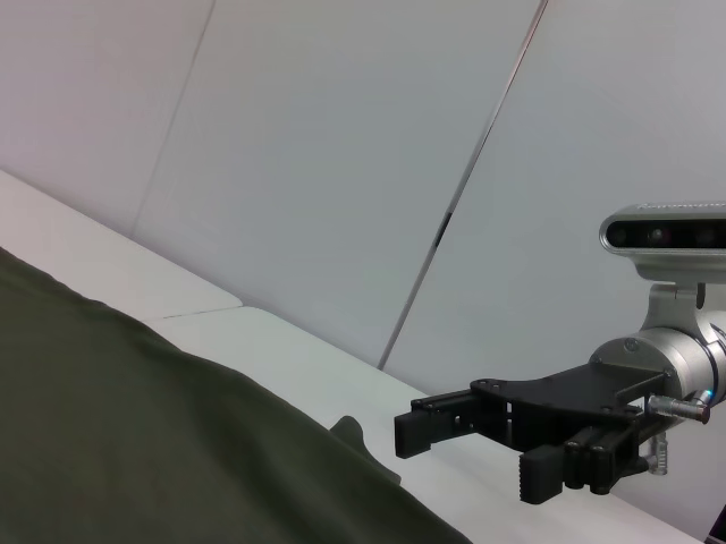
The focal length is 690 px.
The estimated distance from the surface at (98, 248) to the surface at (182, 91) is 23.7cm.
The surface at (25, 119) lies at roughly 99.0cm from the camera.
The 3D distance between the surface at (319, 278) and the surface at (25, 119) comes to 49.5cm.
